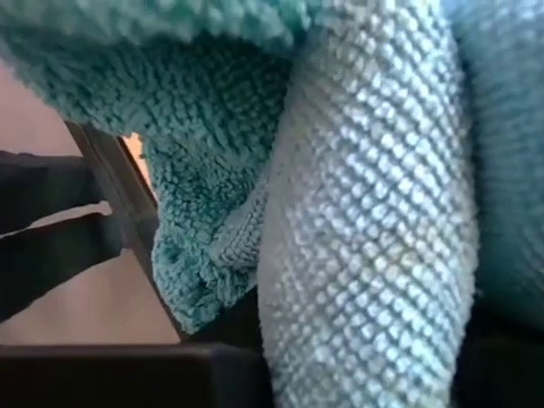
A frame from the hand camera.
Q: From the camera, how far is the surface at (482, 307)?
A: 0.06 m.
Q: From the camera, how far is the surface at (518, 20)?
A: 0.04 m.
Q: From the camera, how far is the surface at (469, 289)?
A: 0.05 m.
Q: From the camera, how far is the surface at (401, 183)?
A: 0.05 m.
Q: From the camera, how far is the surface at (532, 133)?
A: 0.04 m.
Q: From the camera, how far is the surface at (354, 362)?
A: 0.05 m.
